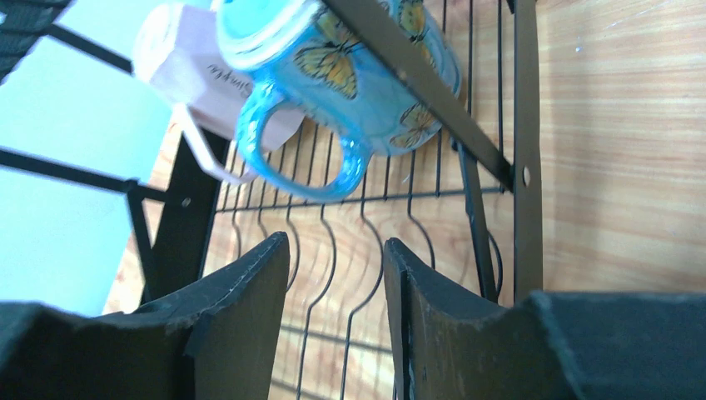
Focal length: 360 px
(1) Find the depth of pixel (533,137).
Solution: I'd say 17.0 cm.
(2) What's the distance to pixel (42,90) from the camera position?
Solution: The camera is 45.3 cm from pixel (42,90).
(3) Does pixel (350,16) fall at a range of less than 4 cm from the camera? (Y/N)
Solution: N
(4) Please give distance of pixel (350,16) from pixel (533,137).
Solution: The distance is about 12.6 cm.
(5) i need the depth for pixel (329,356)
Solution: It's 25.1 cm away.
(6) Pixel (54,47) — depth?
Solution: I'd estimate 45.5 cm.
